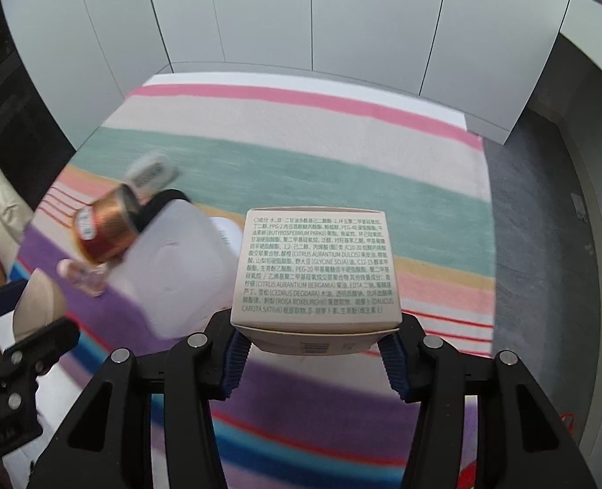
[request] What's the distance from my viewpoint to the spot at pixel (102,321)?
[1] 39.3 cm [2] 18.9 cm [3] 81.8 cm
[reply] 2
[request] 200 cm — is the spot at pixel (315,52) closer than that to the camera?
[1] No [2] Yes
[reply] 2
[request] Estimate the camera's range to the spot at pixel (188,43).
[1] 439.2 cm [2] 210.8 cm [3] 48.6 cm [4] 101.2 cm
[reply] 4
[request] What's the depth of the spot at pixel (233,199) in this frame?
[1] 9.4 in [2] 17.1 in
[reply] 1
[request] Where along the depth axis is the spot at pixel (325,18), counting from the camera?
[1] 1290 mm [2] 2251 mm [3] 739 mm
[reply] 3
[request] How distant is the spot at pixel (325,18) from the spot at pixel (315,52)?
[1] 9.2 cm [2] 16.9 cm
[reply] 2
